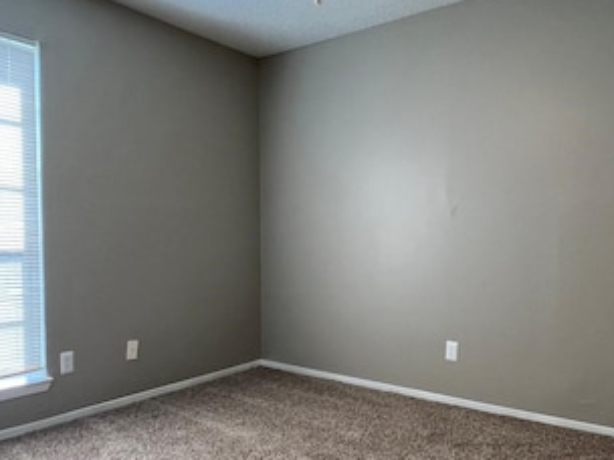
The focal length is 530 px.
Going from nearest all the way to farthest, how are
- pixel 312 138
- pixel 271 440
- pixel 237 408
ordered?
1. pixel 271 440
2. pixel 237 408
3. pixel 312 138

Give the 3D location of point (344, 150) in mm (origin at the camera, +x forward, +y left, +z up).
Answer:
(4009, -274, 571)

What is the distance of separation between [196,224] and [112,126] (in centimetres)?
92

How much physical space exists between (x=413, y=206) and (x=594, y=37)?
1.40 m

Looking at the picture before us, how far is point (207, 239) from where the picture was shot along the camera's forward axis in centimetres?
405

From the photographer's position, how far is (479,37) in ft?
11.1

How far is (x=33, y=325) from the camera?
3030 millimetres

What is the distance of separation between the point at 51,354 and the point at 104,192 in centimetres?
102

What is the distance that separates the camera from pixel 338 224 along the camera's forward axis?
13.2 ft

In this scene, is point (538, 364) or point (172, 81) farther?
point (172, 81)

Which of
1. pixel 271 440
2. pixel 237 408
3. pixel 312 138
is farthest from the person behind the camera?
pixel 312 138

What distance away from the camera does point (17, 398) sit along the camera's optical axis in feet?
9.46

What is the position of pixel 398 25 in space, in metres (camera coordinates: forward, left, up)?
(3.75, -0.62, 1.38)

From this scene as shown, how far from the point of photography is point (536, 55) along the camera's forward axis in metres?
3.19

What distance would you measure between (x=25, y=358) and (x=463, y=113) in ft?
9.90

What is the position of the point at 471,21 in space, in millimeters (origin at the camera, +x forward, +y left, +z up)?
(3428, -1022, 1282)

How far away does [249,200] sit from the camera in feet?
14.5

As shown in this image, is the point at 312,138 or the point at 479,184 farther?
the point at 312,138

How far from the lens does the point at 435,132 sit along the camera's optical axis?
358 cm

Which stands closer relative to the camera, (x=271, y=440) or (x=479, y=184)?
(x=271, y=440)

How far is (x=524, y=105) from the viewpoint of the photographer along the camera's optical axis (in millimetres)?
3228

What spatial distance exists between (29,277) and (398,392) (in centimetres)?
248

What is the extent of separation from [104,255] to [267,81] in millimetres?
1999
